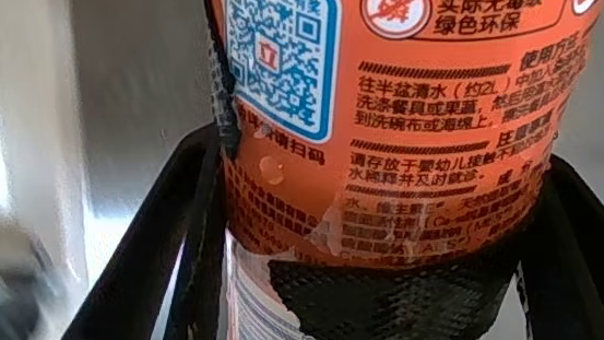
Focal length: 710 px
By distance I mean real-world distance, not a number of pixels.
Straight-line distance, the spot at (125, 39) to the spot at (173, 71): 1.6 in.
The distance between the lens and the spot at (125, 39) is 18.4 in.
The range from the camera to the spot at (128, 311) is 3.7 in.
Comparing the spot at (370, 51) and the spot at (173, 71), the smaller distance from the camera belongs to the spot at (370, 51).
Measured from the camera, the spot at (403, 118) is 3.5 in away.
The z-distance from the camera to the spot at (289, 9) is 3.3 in.
In this image, the depth of the spot at (314, 104) is roughly 3.6 in.
